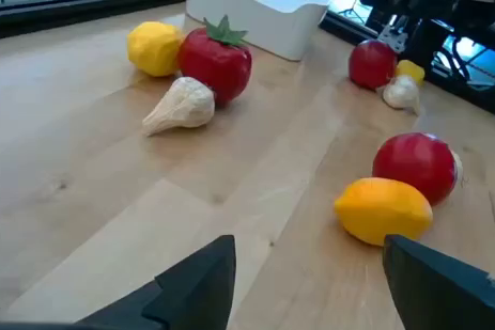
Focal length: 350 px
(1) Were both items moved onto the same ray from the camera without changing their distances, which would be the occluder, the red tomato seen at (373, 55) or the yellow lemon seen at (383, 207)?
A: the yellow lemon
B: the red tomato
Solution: A
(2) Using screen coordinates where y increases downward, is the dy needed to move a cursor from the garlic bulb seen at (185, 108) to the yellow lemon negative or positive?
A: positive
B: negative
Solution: A
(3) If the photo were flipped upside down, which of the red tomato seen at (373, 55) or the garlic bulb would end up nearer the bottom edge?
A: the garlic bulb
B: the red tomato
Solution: B
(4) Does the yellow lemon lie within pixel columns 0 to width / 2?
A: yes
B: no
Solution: B
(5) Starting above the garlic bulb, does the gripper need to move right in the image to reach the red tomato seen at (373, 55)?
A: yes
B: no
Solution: A
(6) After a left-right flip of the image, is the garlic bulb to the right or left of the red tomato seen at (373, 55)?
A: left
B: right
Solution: B
